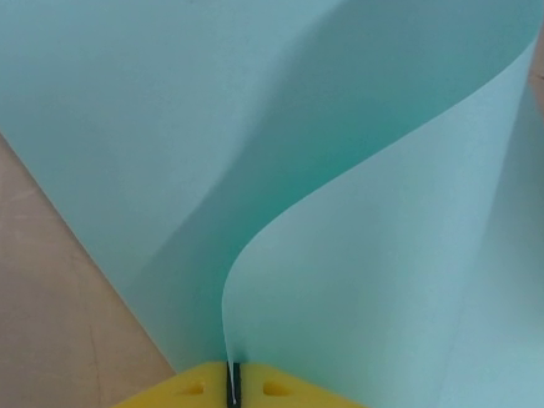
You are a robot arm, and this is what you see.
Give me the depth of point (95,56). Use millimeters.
I'd estimate 78 millimeters.
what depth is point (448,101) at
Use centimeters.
Around 10.3 centimeters.
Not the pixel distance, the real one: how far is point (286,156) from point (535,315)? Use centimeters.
They're about 7.3 centimeters apart.
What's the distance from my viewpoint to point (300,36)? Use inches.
Estimated at 3.6 inches.
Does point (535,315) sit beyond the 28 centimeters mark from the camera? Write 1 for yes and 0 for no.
0
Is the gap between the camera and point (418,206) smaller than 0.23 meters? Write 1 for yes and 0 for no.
1
